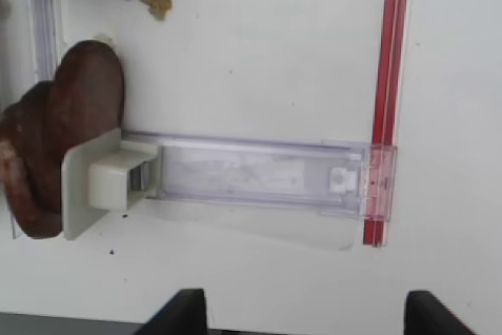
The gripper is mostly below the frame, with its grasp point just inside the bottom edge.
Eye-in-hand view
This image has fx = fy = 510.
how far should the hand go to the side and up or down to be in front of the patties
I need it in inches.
Left by 3.8 inches; up by 0.7 inches
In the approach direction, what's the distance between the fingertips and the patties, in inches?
3.8 inches
